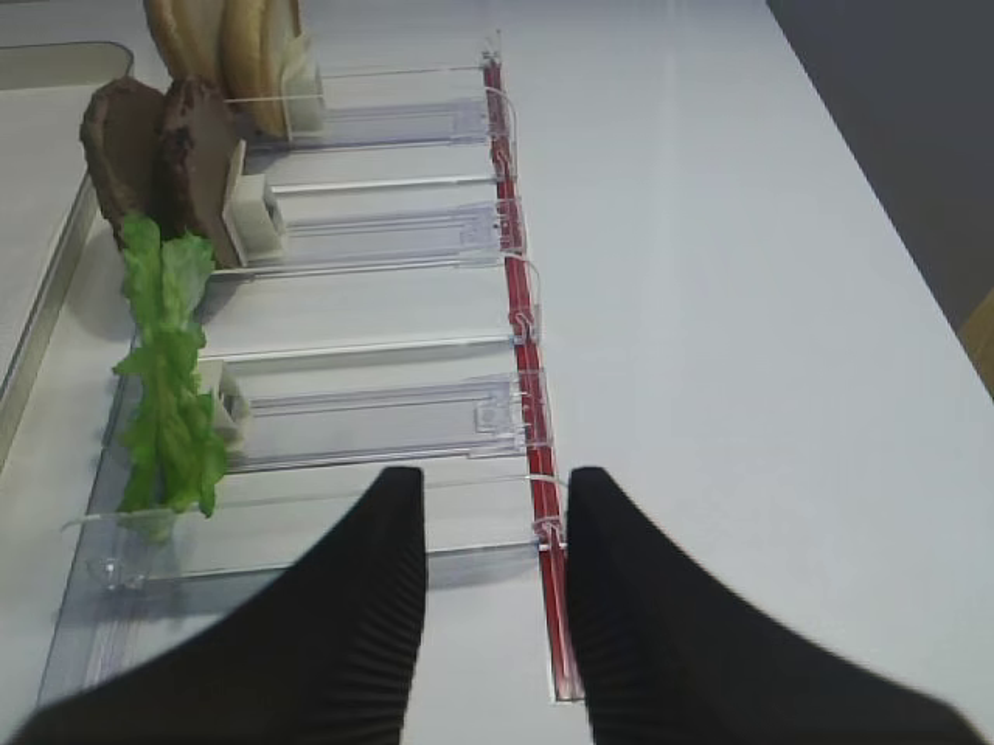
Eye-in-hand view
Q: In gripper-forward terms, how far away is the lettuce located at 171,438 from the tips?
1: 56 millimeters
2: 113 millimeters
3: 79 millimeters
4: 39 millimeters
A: 2
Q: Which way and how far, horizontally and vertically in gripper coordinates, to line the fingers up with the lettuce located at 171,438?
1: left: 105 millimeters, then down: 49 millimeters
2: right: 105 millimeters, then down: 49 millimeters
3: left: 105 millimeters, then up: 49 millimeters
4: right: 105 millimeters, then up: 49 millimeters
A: 1
